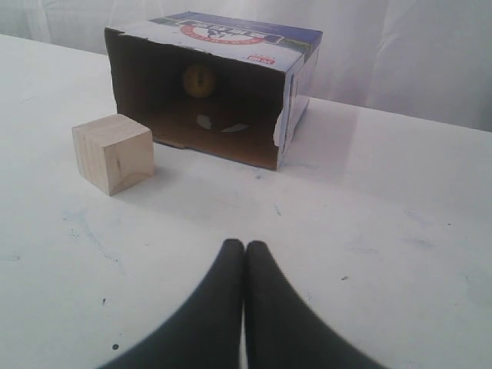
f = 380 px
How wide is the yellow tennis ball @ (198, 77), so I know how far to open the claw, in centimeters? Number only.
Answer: 5.4
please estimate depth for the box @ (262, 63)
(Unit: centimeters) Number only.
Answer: 43.3
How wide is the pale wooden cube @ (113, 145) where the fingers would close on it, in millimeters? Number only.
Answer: 91
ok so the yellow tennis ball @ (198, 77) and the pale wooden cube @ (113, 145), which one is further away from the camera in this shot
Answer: yellow tennis ball
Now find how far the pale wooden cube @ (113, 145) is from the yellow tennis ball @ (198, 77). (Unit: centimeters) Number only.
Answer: 27.2
